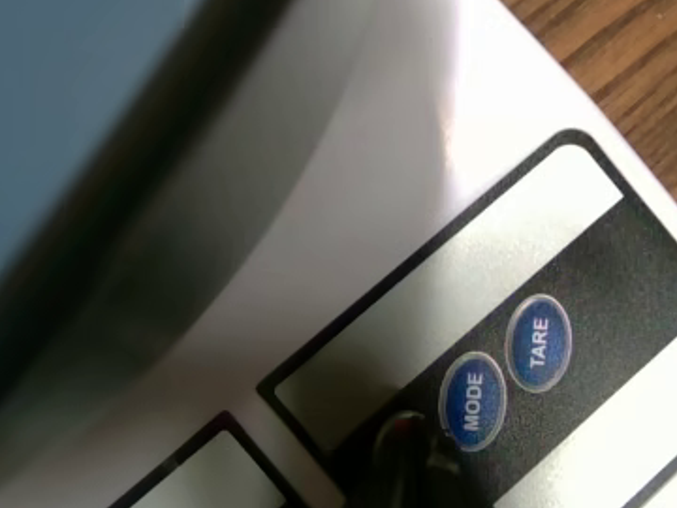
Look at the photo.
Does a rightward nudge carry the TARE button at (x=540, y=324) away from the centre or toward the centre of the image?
away from the centre
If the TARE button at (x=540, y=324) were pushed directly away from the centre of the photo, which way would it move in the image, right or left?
right
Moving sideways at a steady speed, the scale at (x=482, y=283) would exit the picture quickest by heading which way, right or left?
right
